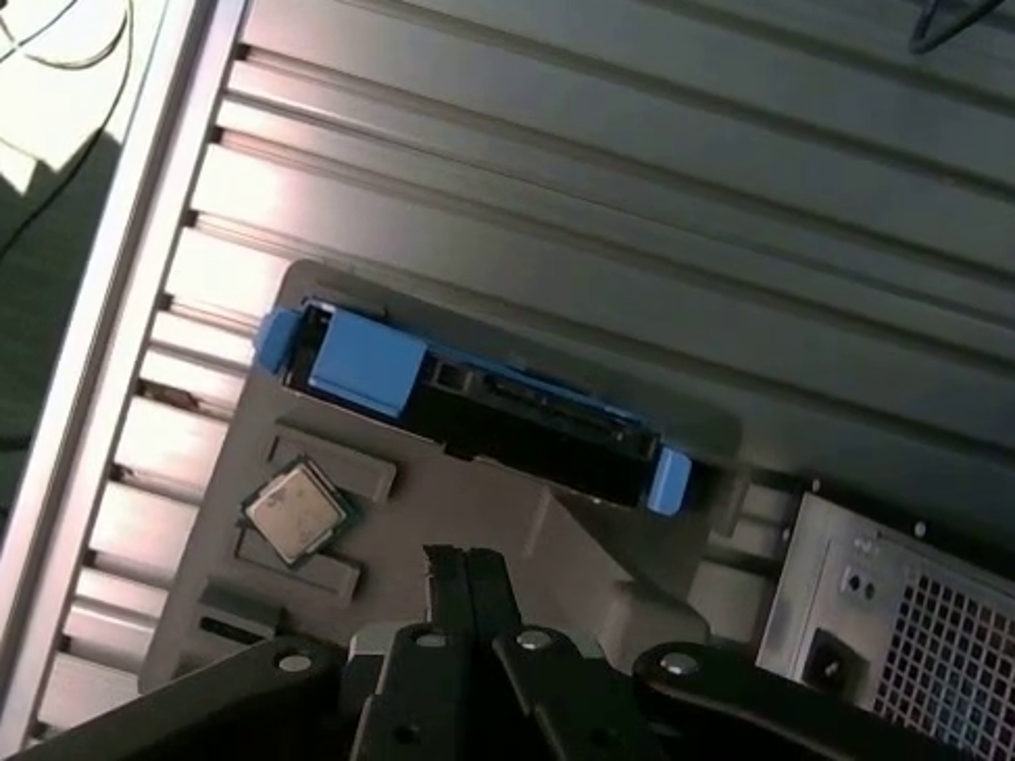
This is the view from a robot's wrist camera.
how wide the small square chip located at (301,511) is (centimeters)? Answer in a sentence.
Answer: Edge to edge, the small square chip located at (301,511) spans 3.6 cm.
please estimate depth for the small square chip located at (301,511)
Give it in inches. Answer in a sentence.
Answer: The z-distance from the camera to the small square chip located at (301,511) is 13.8 in.
